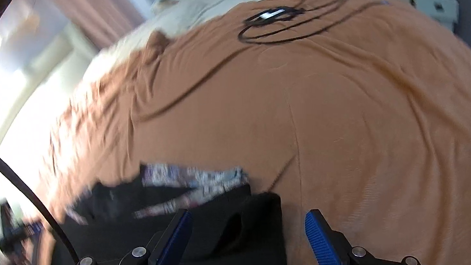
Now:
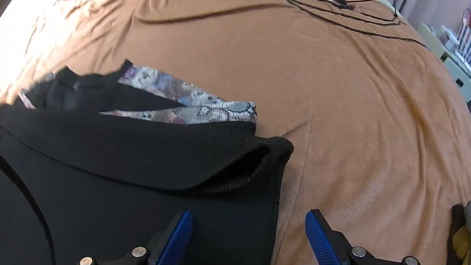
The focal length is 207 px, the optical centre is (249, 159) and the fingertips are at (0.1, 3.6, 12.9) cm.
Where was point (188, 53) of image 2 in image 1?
[185, 136]
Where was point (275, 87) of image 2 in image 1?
[259, 137]
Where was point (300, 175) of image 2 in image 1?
[299, 209]
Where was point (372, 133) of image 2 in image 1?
[360, 132]
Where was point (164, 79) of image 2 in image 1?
[173, 169]
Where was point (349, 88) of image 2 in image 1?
[324, 99]
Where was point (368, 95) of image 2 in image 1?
[346, 94]
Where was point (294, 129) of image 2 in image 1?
[283, 170]
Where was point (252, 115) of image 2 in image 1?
[241, 179]
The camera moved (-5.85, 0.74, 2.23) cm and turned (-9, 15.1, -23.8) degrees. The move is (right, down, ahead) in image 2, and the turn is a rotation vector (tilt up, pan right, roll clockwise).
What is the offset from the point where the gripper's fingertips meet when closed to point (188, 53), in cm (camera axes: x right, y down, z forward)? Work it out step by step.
Same point in image 1: (185, 136)
Lens distortion: too large to triangulate
Estimated depth ≈ 22.4 cm
Right of the camera ≈ -7.5 cm
Down from the camera ≈ -13.0 cm
Offset = (right, down, depth) - fingertips = (-7.5, -13.0, 22.4) - (0.1, 3.6, 12.9) = (-7.6, -16.6, 9.5) cm
Would closing now pinch that exact spot? no
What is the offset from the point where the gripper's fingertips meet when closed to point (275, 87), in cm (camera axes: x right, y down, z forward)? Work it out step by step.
Same point in image 1: (259, 137)
Lens distortion: small
Without the rotation = (259, 137) rotated by (9, -15.1, 23.8) degrees = (220, 98)
Disparity in x = 220 - 275 = -55 px
Pixels from centre = 220 - 249 = -29 px
Depth = (focal length × move right - pixels from centre × move ahead) / disparity = (207 × (-5.85) - (-29) × 2.23) / (-55) = (-1210.95 - (-64.67)) / (-55) = -1146.28 / (-55) = 20.8 cm
Right of the camera ≈ 2.7 cm
Down from the camera ≈ -7.6 cm
Offset = (right, down, depth) - fingertips = (2.7, -7.6, 20.8) - (0.1, 3.6, 12.9) = (2.6, -11.2, 7.9) cm
Would closing now pinch that exact spot? no
